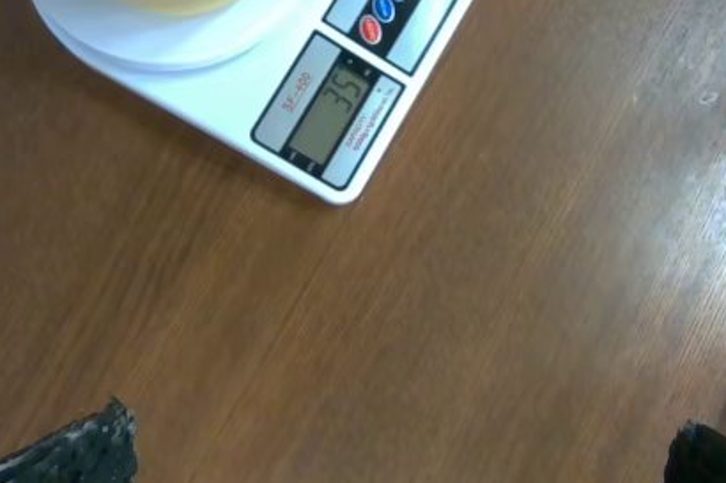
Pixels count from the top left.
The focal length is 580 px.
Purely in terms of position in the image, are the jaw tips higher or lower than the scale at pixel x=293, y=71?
Lower.
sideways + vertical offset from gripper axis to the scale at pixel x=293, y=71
Left 60 mm, up 23 mm.
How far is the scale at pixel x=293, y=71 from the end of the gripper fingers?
About 242 mm.
